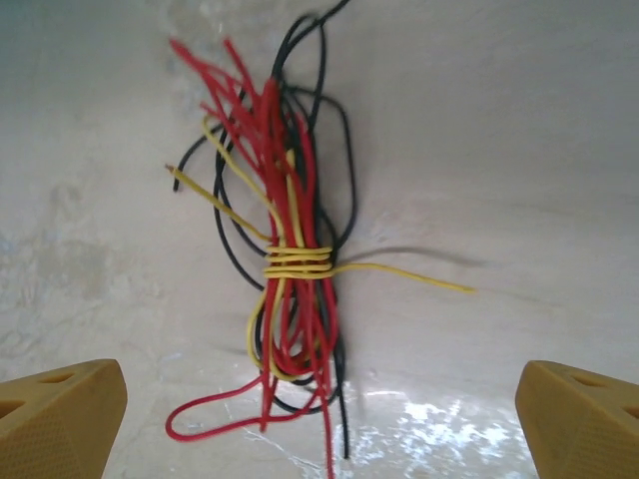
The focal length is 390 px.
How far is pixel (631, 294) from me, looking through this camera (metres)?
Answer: 0.178 m
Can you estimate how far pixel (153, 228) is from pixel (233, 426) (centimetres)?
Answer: 13.8 cm
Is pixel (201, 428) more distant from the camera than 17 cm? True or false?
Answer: true
